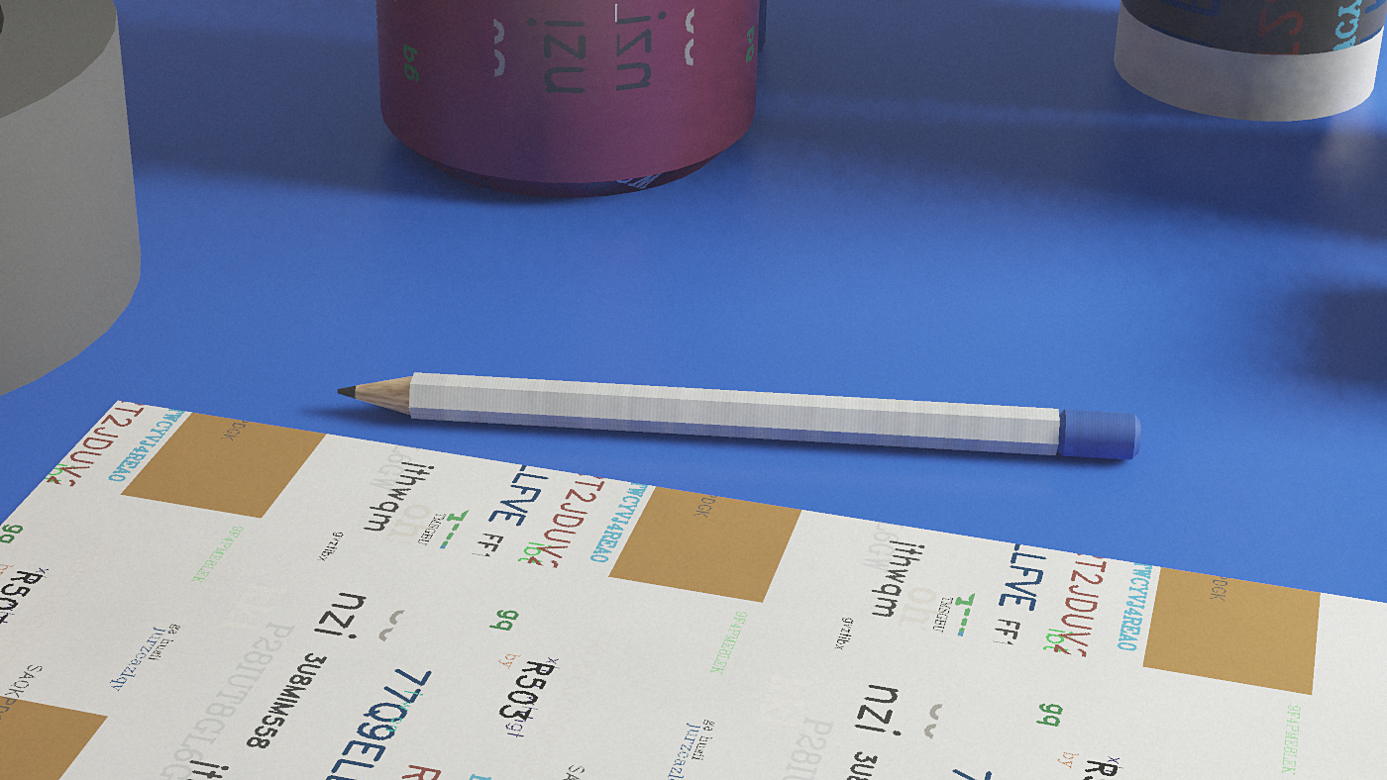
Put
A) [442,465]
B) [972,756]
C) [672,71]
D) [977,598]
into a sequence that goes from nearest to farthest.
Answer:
[972,756]
[977,598]
[442,465]
[672,71]

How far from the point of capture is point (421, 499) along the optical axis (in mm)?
390

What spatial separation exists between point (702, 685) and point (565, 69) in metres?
0.16

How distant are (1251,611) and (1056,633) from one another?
0.03 metres

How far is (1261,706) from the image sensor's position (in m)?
0.35

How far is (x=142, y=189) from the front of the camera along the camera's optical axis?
485 millimetres

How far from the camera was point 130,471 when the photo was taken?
1.295ft

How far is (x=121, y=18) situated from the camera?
56.2 cm

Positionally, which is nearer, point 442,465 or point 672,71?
point 442,465

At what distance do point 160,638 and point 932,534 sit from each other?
0.12m

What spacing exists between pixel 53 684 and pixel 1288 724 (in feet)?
0.56

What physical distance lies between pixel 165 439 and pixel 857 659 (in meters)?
0.12

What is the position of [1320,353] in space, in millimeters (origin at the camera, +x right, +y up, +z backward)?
(110, 6, -437)

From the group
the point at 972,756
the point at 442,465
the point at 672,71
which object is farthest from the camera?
the point at 672,71

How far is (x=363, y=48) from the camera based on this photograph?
550mm

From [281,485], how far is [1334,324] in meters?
0.19

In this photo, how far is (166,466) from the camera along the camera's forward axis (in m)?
0.40

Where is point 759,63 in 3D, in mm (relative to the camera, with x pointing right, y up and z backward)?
(14, 72, -547)

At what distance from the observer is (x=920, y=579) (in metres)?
0.37

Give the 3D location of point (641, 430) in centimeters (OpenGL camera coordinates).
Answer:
(-0.9, -0.7, -40.8)

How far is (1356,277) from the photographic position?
1.520ft

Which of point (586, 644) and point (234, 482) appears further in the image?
point (234, 482)
